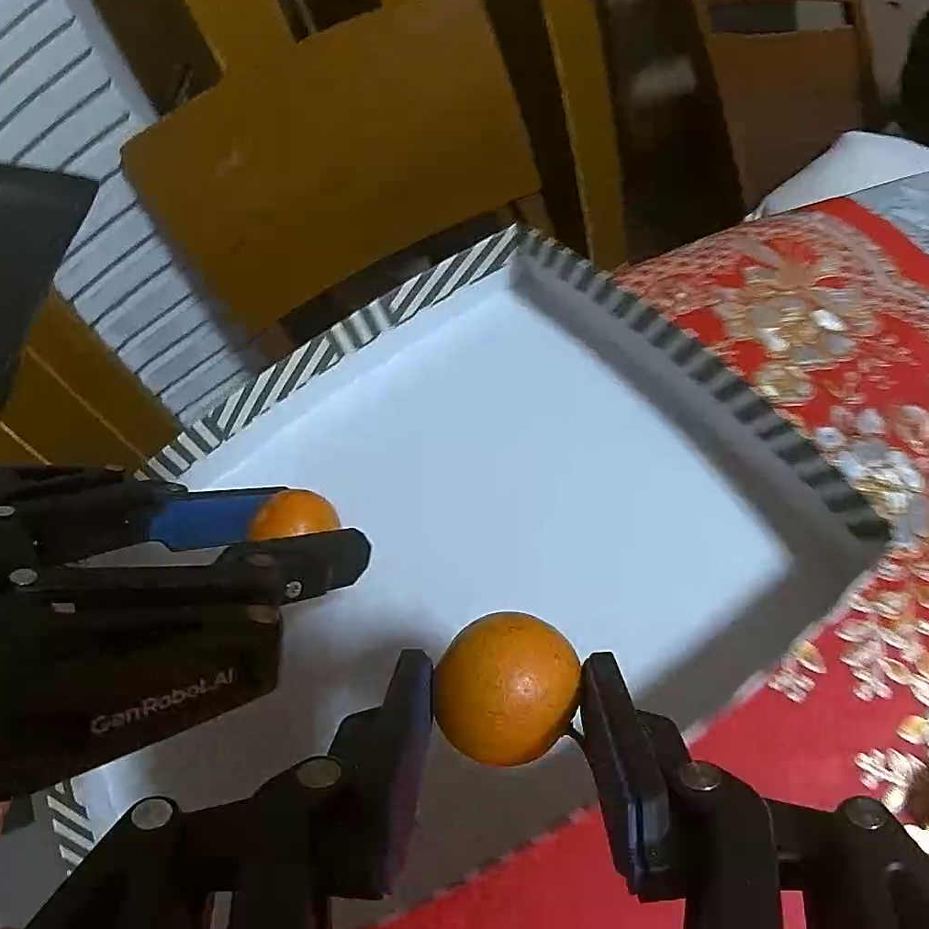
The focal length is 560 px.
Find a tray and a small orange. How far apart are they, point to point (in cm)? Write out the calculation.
Tray: at (528, 444), depth ≈ 23.3 cm
Small orange: at (508, 676), depth ≈ 10.7 cm
Gap across the image ≈ 6.3 cm
Depth gap = 23.3 - 10.7 = 12.6 cm
Distance = √(gap across the image² + depth gap²) = √(6.3² + 12.6²) = 14.1 cm
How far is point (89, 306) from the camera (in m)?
0.481
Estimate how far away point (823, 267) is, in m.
0.251
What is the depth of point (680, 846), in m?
0.069
